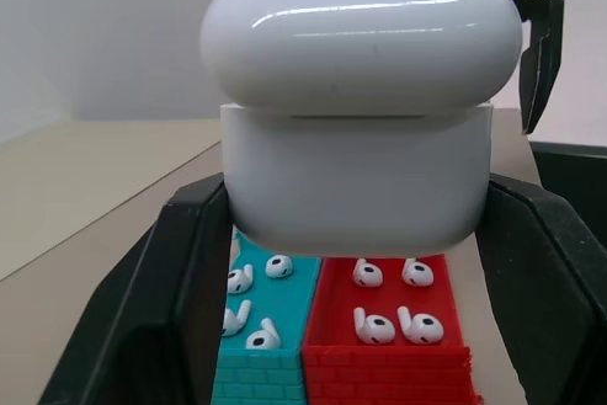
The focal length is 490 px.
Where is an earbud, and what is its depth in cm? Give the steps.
Position in the image: (422, 330)
Edges: (400, 322), (442, 335)
Span in the image = √((442 - 400)² + (335 - 322)²) = 44 px
Actual span ≈ 2.1 cm
Depth = focal length · actual span / span in the image = 490 · 2.1 / 44 = 23.4 cm
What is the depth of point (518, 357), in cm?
7.5
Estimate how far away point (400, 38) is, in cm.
7.0
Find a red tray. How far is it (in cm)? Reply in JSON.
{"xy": [403, 377], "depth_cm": 19.8}
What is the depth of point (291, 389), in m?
0.208
